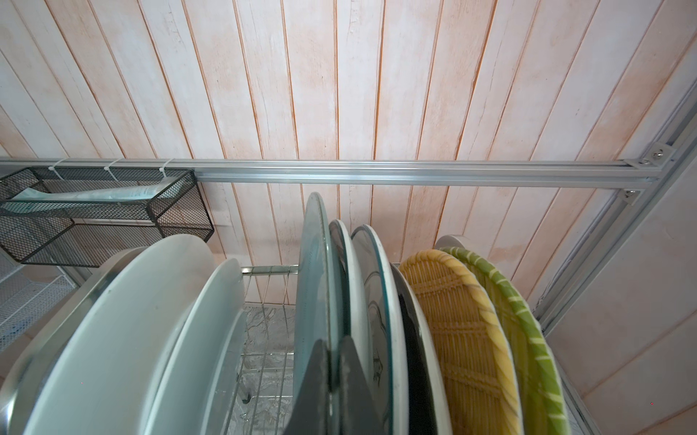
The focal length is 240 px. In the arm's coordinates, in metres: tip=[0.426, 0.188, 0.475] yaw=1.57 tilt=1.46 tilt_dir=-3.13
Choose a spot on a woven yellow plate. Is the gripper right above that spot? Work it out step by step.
Woven yellow plate: pixel (473, 349)
Going straight down, the gripper lands at: (336, 353)
Gap right in the picture ≈ 0.076 m
Gap up in the picture ≈ 0.026 m
Picture right, in the arm's axes = (cos(yaw), sin(yaw)) = (cos(1.57), sin(1.57)) = (0.001, 1.000)
Picture up, in the arm's axes = (-sin(yaw), cos(yaw)) = (-1.000, 0.001)
Move = gap right · picture right + gap up · picture up = 0.076 · (0.001, 1.000) + 0.026 · (-1.000, 0.001) = (-0.026, 0.076) m
Target = tip + move = (0.426, 0.188) + (-0.026, 0.076) = (0.400, 0.264) m
Length of the move = √((-0.026)² + 0.076²) = 0.080 m
Lined up (within 0.02 m)? 0.080 ≥ 0.02, so no
